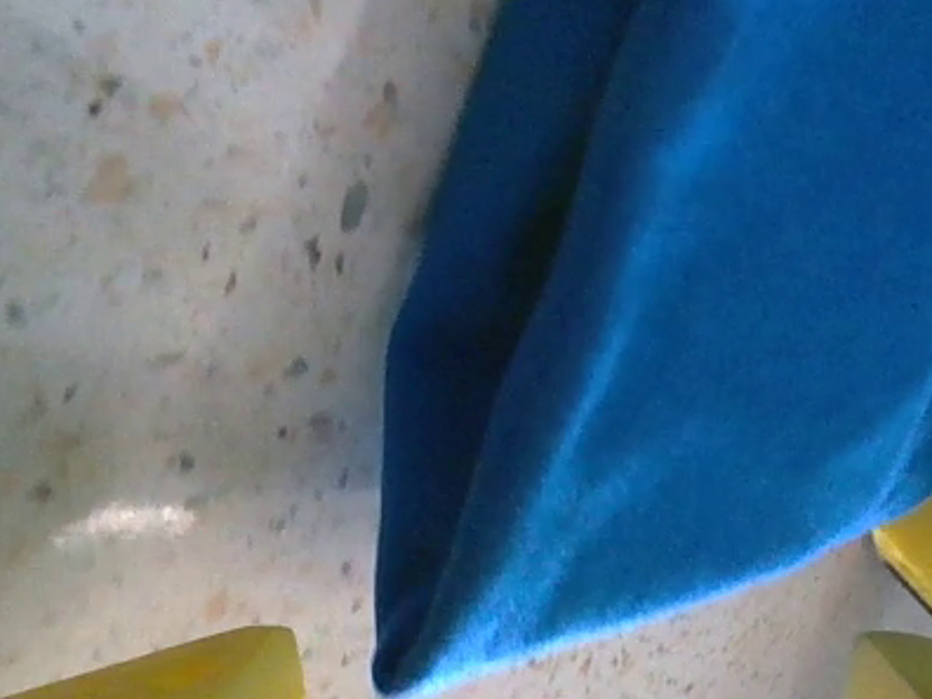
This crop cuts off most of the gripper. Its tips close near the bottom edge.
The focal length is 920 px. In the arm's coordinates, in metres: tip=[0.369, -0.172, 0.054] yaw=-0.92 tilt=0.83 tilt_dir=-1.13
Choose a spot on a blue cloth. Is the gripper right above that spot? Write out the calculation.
Blue cloth: pixel (782, 154)
Going straight down, the gripper lands at: (454, 577)
Offset right in the image ≈ 0.065 m
Offset up in the image ≈ 0.029 m
Image right, in the arm's axes = (cos(yaw), sin(yaw)) = (cos(-0.92), sin(-0.92)) = (0.606, -0.796)
Image up, in the arm's axes = (-sin(yaw), cos(yaw)) = (0.796, 0.606)
Move = offset right · image right + offset up · image up = 0.065 · (0.606, -0.796) + 0.029 · (0.796, 0.606) = (0.062, -0.034) m
New position = tip + move = (0.369, -0.172) + (0.062, -0.034) = (0.431, -0.206) m
Length of the move = √(0.062² + (-0.034)²) = 0.071 m
Lined up (within 0.02 m)? 0.071 ≥ 0.02, so no
